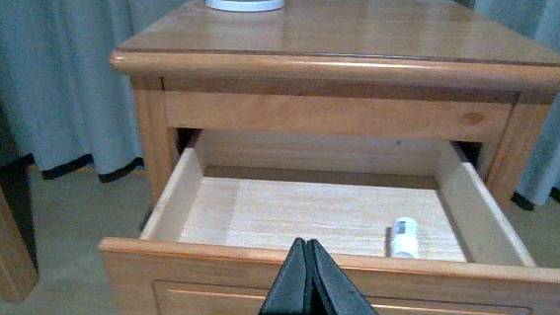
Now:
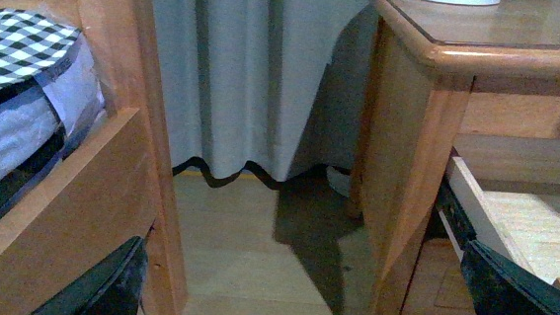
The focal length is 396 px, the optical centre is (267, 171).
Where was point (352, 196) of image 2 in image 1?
hidden
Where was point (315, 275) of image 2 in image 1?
hidden
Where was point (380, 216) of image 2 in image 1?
hidden
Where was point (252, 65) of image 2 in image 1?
hidden
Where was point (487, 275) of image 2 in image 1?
on the gripper
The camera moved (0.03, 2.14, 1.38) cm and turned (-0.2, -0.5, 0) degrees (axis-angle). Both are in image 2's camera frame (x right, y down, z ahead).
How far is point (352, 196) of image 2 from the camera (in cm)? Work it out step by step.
Match in image 1: hidden, so can't triangulate
Estimated depth ≈ 89.1 cm
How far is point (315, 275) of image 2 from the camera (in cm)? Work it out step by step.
Match in image 1: hidden, so can't triangulate
Estimated depth ≈ 76.5 cm
